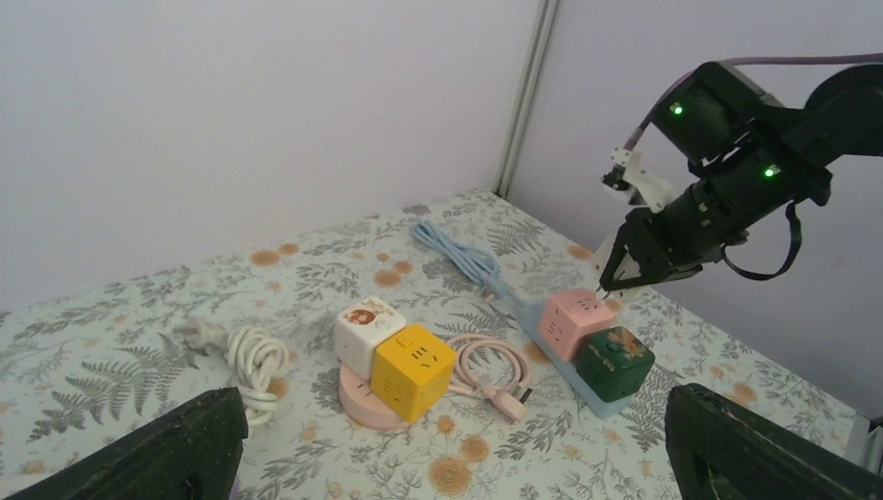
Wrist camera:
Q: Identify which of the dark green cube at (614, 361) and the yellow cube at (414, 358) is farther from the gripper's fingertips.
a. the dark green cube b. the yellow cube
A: a. the dark green cube
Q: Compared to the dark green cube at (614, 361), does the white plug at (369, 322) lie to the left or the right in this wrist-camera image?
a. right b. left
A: b. left
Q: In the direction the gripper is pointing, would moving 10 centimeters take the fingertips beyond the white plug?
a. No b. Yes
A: a. No
